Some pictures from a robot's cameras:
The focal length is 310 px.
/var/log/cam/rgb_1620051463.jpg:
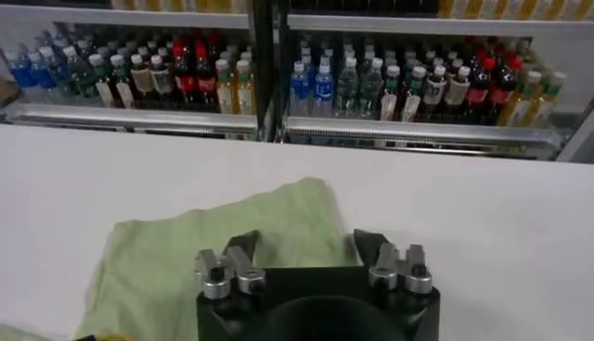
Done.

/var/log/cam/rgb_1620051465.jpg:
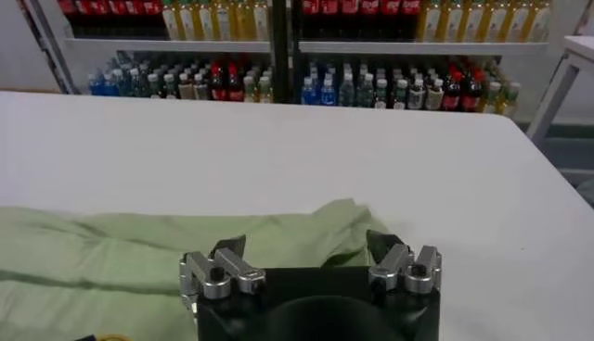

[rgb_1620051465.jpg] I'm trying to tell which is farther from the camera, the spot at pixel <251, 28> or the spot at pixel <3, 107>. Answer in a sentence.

Between the spot at pixel <3, 107> and the spot at pixel <251, 28>, the one that lies farther from the camera is the spot at pixel <251, 28>.

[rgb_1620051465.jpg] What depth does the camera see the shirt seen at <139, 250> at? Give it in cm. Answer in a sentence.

From the lens, the shirt seen at <139, 250> is about 29.5 centimetres away.

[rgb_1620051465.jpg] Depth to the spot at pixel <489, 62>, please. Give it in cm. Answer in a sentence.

The spot at pixel <489, 62> appears at a camera distance of 133.5 centimetres.

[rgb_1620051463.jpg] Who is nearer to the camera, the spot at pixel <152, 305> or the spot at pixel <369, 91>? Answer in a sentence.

The nearer to the camera, of the spot at pixel <152, 305> and the spot at pixel <369, 91>, is the spot at pixel <152, 305>.

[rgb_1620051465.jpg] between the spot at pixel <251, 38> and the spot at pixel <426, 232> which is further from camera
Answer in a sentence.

Comparing the spot at pixel <426, 232> and the spot at pixel <251, 38>, the more distant object is the spot at pixel <251, 38>.

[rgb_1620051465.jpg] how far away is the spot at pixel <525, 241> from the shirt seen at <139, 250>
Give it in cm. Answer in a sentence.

The actual distance between the shirt seen at <139, 250> and the spot at pixel <525, 241> is close to 38.3 centimetres.

